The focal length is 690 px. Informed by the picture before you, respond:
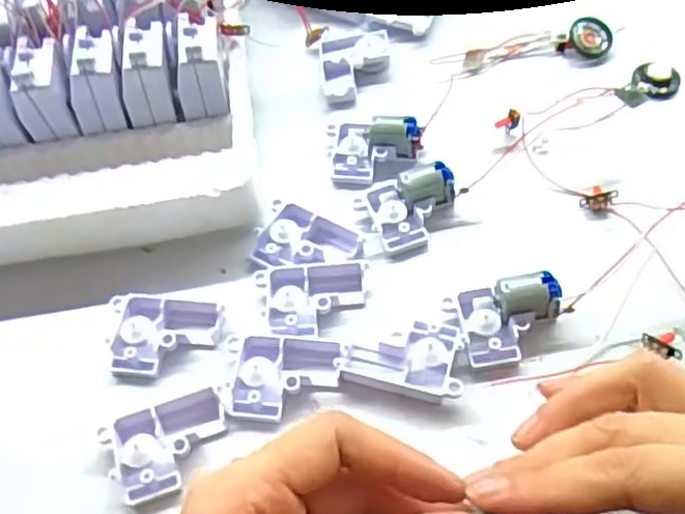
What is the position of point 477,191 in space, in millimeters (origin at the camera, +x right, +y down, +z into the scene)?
(70, -34, 357)

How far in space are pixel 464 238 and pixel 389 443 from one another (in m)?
0.156

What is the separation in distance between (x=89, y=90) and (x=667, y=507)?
1.000 feet

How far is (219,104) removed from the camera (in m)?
0.358

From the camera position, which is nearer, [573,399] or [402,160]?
[573,399]

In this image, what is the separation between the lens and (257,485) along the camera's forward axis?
0.197 meters

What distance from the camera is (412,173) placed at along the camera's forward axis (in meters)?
0.338

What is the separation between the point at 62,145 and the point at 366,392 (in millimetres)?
205

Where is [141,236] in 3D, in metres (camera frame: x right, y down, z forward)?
(-0.098, -0.010, 0.338)

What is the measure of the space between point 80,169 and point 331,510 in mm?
227

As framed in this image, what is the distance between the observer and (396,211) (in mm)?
338

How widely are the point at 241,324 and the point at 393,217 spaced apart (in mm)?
90

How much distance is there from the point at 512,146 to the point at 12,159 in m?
0.263

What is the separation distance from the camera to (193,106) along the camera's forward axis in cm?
35.9

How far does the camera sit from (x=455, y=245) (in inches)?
13.54

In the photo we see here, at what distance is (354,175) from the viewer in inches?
14.33

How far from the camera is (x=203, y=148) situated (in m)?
0.355

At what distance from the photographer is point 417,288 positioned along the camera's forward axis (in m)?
0.330

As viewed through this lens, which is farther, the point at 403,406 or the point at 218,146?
the point at 218,146

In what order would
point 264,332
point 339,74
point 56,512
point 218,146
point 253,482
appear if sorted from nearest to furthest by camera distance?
1. point 253,482
2. point 56,512
3. point 264,332
4. point 218,146
5. point 339,74

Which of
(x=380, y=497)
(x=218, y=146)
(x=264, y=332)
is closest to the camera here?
(x=380, y=497)

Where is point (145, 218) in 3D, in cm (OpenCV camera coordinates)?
(-9.4, -1.9, 33.0)

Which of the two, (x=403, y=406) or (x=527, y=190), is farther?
(x=527, y=190)
